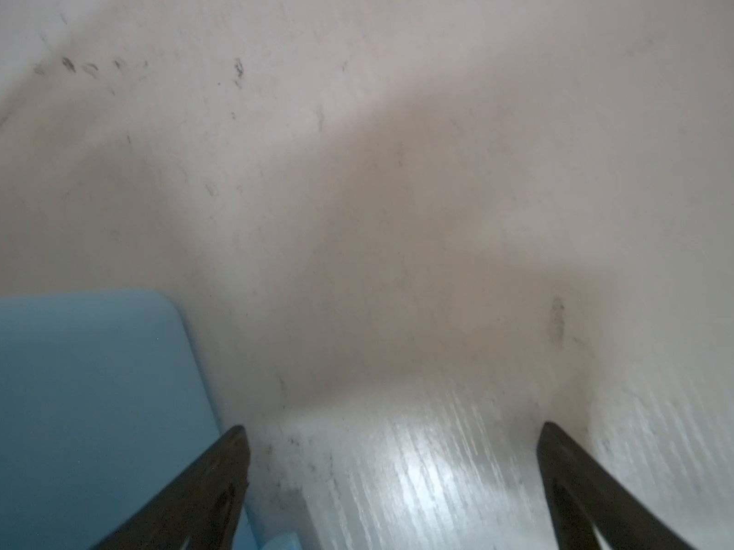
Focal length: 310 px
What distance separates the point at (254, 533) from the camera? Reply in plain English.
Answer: The depth is 12.6 cm.
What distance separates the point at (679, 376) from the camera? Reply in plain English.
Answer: The depth is 8.4 cm.
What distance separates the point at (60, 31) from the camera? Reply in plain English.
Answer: The depth is 14.2 cm.
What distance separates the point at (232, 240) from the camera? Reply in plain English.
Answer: The depth is 12.3 cm.
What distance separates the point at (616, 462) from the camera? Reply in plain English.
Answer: The depth is 9.0 cm.
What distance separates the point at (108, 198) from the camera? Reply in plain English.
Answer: The depth is 13.9 cm.
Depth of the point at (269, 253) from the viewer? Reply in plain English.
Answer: It's 11.9 cm away.
